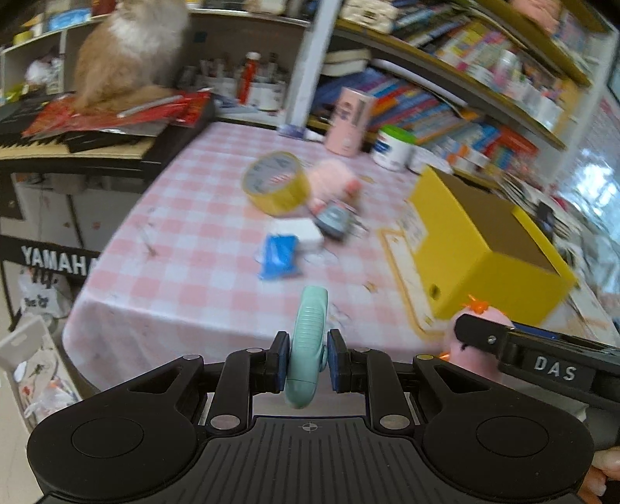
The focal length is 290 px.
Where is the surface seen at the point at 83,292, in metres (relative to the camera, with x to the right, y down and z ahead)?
(-0.239, 0.026, 0.234)

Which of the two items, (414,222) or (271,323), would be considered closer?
(271,323)

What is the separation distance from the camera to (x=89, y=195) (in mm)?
827

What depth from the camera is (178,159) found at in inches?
18.47

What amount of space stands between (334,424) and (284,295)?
0.828ft

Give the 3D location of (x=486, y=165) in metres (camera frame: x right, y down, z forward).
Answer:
(0.645, -0.376, 0.880)

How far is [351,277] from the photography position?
359 mm

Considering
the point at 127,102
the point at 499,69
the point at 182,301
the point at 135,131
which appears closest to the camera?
the point at 182,301

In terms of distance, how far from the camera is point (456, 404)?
6.3 cm

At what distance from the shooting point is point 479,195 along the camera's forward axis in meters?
0.454

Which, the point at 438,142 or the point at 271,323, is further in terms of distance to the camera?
the point at 438,142

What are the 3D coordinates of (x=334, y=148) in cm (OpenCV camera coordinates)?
(5.6, -28.9, 66.1)

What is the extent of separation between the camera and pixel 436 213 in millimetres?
376

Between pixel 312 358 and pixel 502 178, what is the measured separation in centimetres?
100.3

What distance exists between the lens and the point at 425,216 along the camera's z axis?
1.329 ft

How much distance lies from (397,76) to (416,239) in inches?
22.19

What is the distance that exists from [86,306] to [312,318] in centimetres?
25.4

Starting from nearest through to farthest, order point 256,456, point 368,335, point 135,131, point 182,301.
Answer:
1. point 256,456
2. point 182,301
3. point 368,335
4. point 135,131

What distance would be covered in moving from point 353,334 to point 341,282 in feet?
0.238

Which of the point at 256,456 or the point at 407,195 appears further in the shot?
the point at 407,195

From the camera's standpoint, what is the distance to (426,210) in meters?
0.405

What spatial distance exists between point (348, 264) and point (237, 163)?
29.5cm

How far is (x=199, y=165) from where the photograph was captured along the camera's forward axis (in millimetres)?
468
